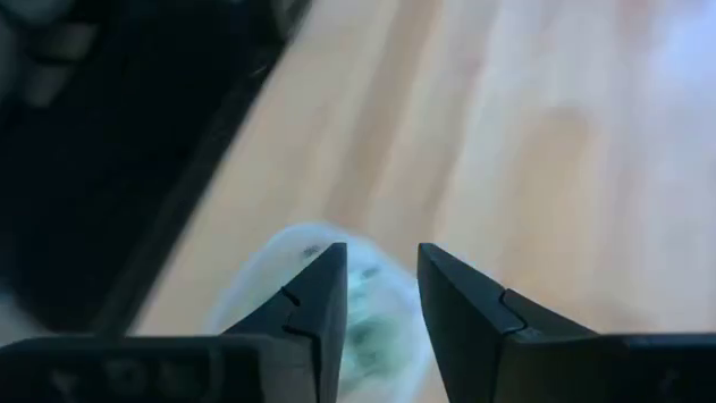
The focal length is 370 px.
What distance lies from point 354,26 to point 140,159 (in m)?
0.280

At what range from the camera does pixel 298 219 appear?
22.5cm

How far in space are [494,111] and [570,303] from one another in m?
0.134

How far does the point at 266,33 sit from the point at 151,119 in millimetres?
235

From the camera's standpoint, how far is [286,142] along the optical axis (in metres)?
0.242

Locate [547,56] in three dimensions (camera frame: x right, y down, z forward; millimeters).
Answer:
(145, -111, 281)

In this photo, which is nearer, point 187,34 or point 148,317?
point 148,317

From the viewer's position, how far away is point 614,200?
0.795 ft

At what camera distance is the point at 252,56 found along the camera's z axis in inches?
10.32

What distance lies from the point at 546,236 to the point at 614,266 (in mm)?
44

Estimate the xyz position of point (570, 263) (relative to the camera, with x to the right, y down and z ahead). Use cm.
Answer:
(13.0, 3.8, 22.6)

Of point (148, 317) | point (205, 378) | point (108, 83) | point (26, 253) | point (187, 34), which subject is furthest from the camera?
point (187, 34)

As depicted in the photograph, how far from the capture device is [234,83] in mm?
255

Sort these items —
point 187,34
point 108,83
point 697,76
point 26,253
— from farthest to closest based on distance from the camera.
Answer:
point 187,34 > point 108,83 > point 26,253 > point 697,76

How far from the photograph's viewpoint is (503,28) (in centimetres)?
28.8

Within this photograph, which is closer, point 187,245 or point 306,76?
point 187,245

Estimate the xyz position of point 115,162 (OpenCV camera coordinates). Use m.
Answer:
(-0.264, -0.042, 0.398)

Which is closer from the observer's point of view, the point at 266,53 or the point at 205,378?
the point at 205,378

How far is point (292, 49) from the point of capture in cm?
26.8

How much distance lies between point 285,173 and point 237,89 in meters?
0.073

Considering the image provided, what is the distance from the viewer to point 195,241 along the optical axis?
0.216 meters

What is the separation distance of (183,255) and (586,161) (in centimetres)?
26.6

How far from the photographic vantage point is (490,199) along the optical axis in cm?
23.7
